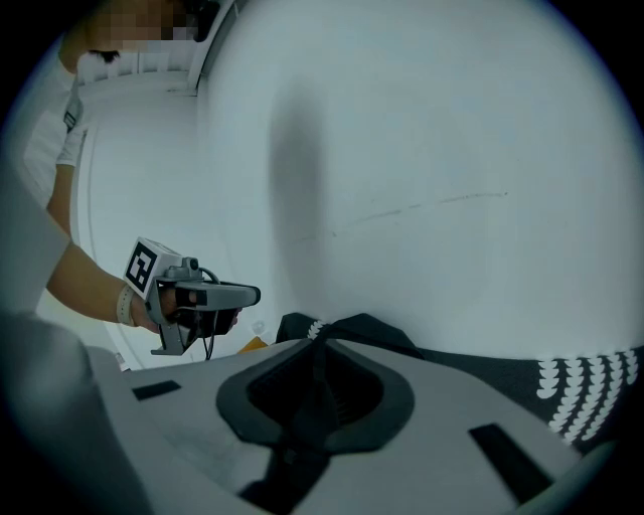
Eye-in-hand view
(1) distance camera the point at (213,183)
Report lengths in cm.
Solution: Somewhere near 83.2 cm.
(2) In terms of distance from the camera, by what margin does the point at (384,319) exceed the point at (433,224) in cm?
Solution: 10.6 cm more distance.
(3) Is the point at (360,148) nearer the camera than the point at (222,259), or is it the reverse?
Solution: The point at (360,148) sits closer.
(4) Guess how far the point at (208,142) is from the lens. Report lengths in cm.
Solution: The depth is 77.8 cm.
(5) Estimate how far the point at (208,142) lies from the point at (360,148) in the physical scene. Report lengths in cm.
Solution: Roughly 120.1 cm.
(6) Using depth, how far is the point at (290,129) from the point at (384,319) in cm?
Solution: Around 55.5 cm.
